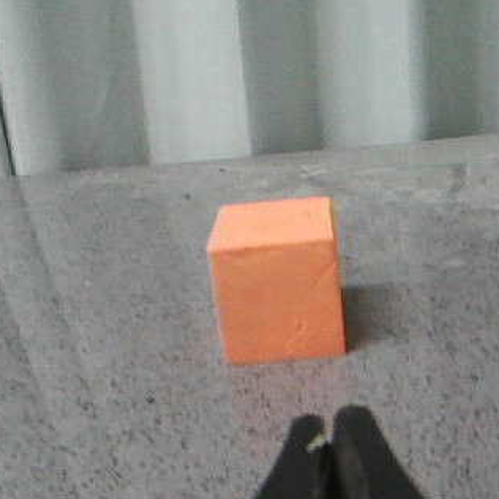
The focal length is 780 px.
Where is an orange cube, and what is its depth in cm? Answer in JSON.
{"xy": [272, 248], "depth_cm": 36.0}
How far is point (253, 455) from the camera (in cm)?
31.3
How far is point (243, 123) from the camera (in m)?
0.746
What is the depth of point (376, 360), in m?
0.373
